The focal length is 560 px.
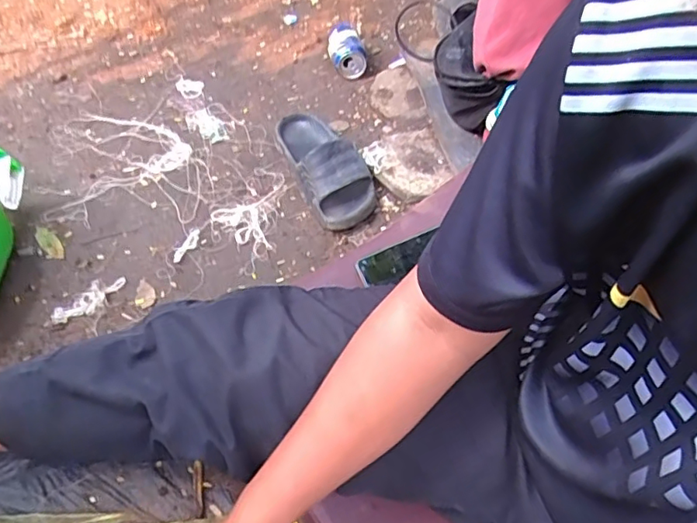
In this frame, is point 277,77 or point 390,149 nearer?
point 390,149

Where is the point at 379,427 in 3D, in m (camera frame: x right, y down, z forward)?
(0.024, 0.132, 0.445)

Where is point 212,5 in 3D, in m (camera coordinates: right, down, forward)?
(-0.305, -0.575, 1.253)

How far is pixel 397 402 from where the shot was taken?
43.8 cm

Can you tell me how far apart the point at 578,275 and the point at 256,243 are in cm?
58.3

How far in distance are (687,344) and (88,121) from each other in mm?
1045

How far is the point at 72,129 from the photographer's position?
1020 mm

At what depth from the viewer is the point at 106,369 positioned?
1.746 ft

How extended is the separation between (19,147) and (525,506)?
99.3 centimetres

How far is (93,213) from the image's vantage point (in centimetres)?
88.9

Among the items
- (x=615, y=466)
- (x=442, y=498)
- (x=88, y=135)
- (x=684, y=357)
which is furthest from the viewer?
(x=88, y=135)

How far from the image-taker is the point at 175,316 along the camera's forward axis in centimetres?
52.3

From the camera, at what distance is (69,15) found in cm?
124.6

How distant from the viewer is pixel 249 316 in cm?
51.7

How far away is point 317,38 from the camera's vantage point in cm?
119.3

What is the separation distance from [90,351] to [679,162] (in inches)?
20.46

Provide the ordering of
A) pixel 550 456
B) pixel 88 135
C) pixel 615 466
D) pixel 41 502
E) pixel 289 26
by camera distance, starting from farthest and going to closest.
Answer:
pixel 289 26
pixel 88 135
pixel 41 502
pixel 550 456
pixel 615 466

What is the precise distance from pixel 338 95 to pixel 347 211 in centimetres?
33.2

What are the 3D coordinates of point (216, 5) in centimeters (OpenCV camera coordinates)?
(-29.5, -57.4, 125.4)

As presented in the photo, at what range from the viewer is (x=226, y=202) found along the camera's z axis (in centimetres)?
90.7

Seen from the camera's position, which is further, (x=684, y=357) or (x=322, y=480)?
(x=322, y=480)

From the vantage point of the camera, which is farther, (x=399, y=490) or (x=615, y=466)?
(x=399, y=490)

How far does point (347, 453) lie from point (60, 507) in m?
0.37
